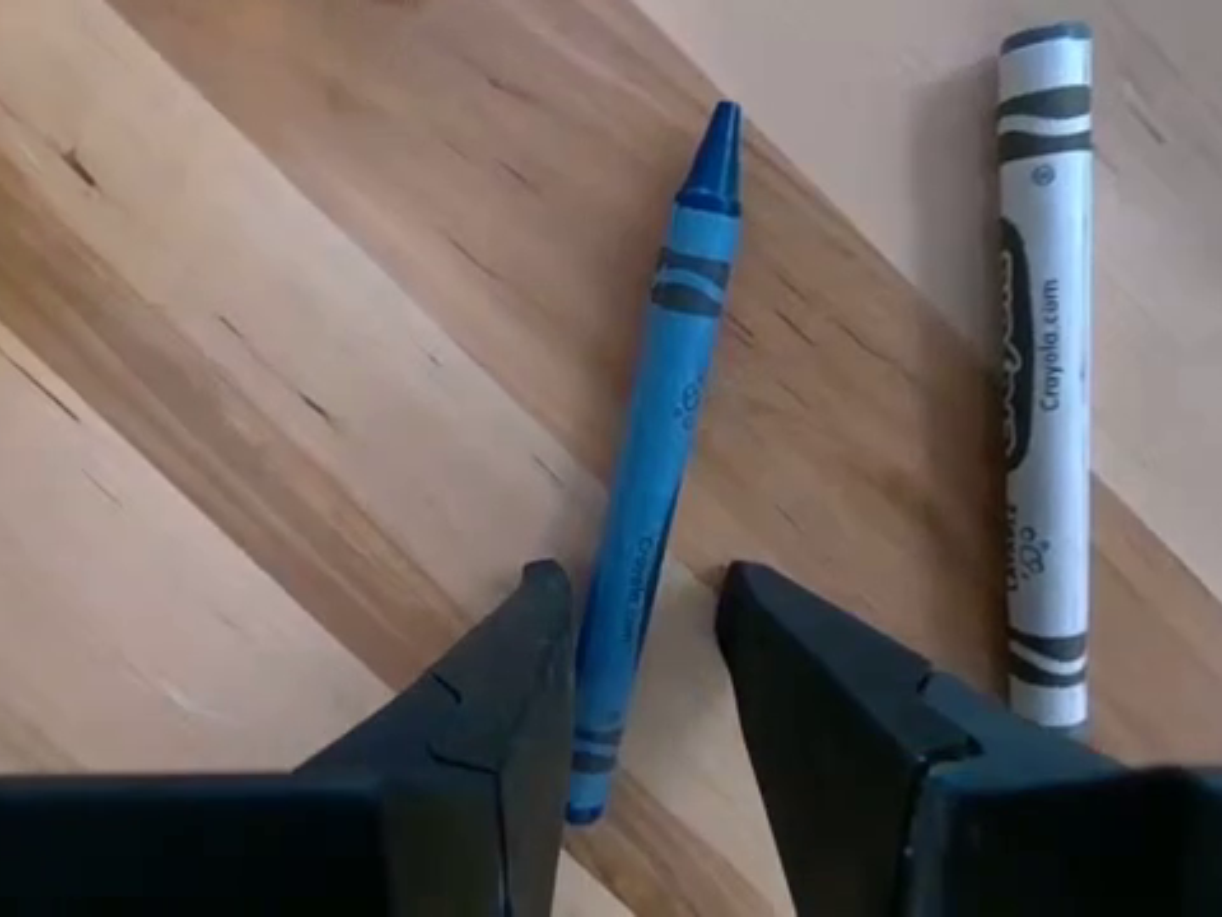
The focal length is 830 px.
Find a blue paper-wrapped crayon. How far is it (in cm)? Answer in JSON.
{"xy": [653, 436], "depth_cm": 9.1}
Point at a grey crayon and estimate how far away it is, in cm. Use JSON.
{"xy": [1042, 357], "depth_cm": 8.4}
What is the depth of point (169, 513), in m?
0.105
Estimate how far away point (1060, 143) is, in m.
0.079
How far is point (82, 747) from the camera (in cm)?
11.7
